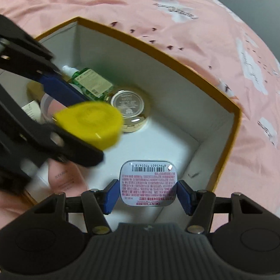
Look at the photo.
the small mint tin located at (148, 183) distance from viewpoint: 13.0 centimeters
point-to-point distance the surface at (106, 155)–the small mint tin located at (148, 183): 12.2 centimeters
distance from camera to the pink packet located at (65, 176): 17.6 centimeters
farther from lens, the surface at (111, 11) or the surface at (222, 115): The surface at (111, 11)
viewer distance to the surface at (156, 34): 33.5 centimeters
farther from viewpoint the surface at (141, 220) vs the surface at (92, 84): The surface at (92, 84)
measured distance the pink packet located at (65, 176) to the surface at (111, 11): 37.2 centimeters
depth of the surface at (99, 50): 23.6 centimeters
